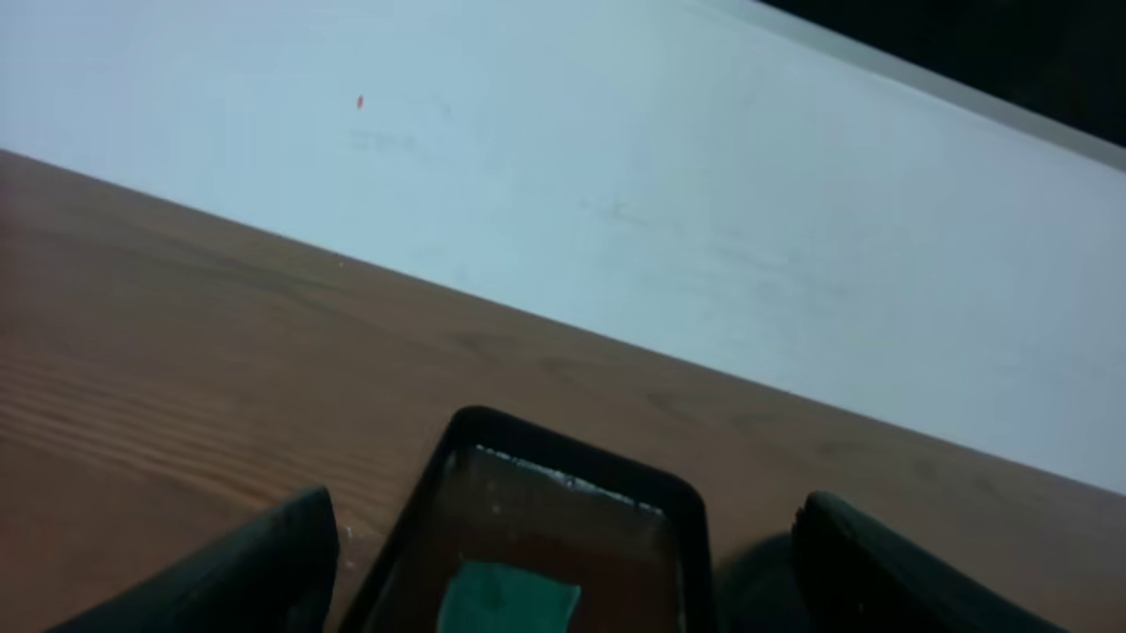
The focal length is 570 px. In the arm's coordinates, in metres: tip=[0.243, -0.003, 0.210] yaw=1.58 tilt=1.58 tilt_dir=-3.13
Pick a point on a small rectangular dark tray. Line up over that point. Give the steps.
Small rectangular dark tray: at (581, 452)
Going straight down, the gripper lands: below the picture
Error right in the picture ≈ 0.073 m
Error up in the picture ≈ 0.254 m
Picture right, in the arm's axes = (cos(yaw), sin(yaw)) = (cos(1.58), sin(1.58)) = (-0.009, 1.000)
Picture up, in the arm's axes = (-sin(yaw), cos(yaw)) = (-1.000, -0.009)
Move = error right × picture right + error up × picture up = 0.073 × (-0.009, 1.000) + 0.254 × (-1.000, -0.009) = (-0.255, 0.071) m
Target = tip + move = (0.243, -0.003) + (-0.255, 0.071) = (-0.012, 0.068) m
Length of the move = √((-0.255)² + 0.071²) = 0.265 m
Lined up before moving (within 0.02 m)? 0.265 ≥ 0.02, so no
